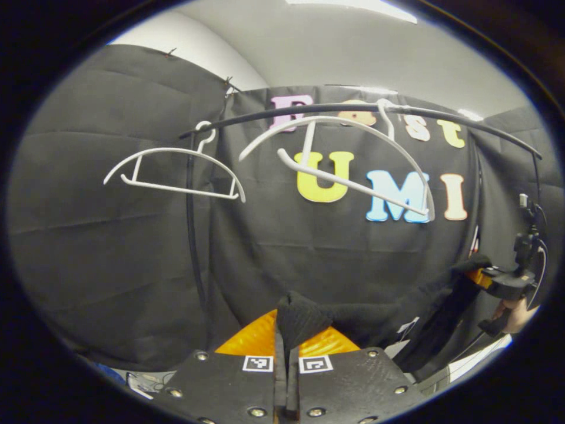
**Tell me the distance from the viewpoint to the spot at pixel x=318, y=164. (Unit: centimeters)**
92.9

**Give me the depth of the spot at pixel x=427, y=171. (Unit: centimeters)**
64.7

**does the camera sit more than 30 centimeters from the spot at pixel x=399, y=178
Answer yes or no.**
Yes.

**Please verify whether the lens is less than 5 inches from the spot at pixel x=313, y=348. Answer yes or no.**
Yes.

